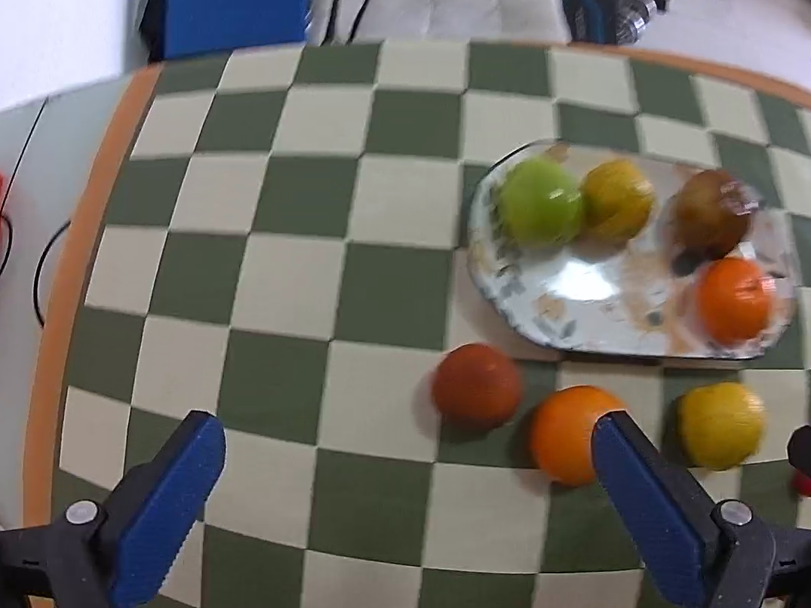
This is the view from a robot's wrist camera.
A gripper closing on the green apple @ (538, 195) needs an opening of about 54 mm.
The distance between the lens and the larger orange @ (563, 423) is 246 mm.
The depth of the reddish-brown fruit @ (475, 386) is 250 mm.
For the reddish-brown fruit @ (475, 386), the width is 52 mm.
